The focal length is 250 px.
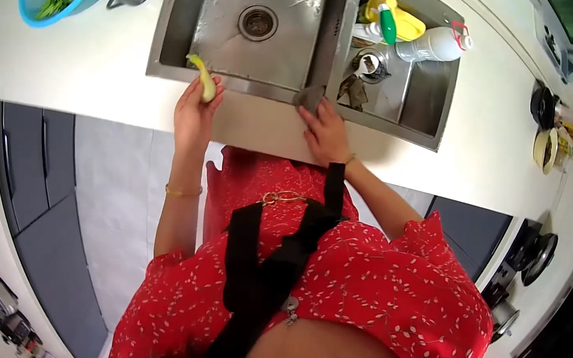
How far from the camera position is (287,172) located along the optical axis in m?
0.504

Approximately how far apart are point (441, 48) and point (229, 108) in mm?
555

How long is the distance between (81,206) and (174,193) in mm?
1514

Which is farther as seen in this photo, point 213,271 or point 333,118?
point 333,118

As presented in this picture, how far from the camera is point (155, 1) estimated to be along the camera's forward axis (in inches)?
14.87

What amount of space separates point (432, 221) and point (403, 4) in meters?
0.493

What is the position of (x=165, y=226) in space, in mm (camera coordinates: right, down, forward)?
(-186, 76, 346)

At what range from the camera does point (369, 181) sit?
1.458 ft

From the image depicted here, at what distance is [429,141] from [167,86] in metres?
0.654

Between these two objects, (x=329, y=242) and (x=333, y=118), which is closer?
(x=329, y=242)

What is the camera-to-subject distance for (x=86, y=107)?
433 millimetres

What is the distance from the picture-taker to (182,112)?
12.86 inches

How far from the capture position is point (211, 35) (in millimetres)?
592

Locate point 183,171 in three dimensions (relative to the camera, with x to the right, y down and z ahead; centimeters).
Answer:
(-15.3, -1.1, 34.5)

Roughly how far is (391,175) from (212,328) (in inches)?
21.89

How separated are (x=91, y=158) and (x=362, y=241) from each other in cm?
149.5

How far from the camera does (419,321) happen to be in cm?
14.4

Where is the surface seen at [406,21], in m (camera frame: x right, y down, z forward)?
(0.293, -0.357, 0.444)

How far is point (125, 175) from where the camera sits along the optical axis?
124.8 cm

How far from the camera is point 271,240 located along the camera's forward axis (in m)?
0.256
